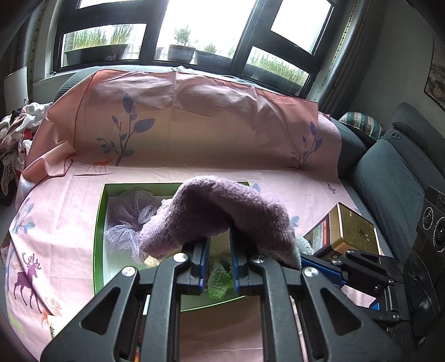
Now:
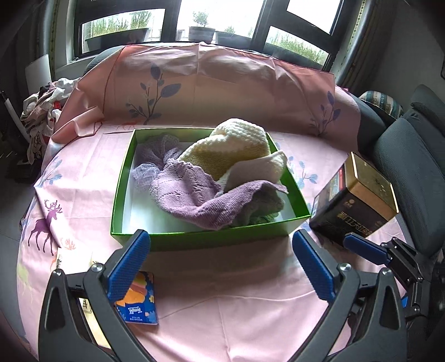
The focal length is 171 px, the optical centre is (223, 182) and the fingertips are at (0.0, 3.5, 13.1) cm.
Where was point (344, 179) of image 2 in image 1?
[328, 234]
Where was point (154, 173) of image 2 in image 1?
[130, 237]
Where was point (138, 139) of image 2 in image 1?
[109, 193]
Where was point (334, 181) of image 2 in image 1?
[317, 231]
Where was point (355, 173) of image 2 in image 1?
[340, 231]
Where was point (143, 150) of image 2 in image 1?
[116, 206]
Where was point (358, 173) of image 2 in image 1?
[344, 230]
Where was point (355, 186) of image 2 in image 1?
[340, 245]
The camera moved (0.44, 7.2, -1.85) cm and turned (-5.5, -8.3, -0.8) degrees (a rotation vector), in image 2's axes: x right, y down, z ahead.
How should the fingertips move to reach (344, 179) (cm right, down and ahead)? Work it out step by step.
Same point in image 1: (328, 234)
Lens distortion: too large to triangulate
Estimated depth ~ 23.2 cm
Right of the camera ~ 20.2 cm
Down from the camera ~ -0.4 cm
From the fingertips = (right, down, depth) - fingertips = (20.2, -0.4, 23.2) - (0.0, 3.5, 13.1) = (20.2, -3.9, 10.1) cm
Would closing now pinch that exact spot? no
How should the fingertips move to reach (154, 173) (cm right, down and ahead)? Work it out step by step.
Same point in image 1: (130, 237)
Lens distortion: too large to triangulate
Estimated depth ~ 25.2 cm
Right of the camera ~ -10.7 cm
Down from the camera ~ -1.3 cm
From the fingertips = (right, down, depth) - fingertips = (-10.7, -1.3, 25.2) - (0.0, 3.5, 13.1) = (-10.7, -4.8, 12.1) cm
Would closing now pinch that exact spot? no
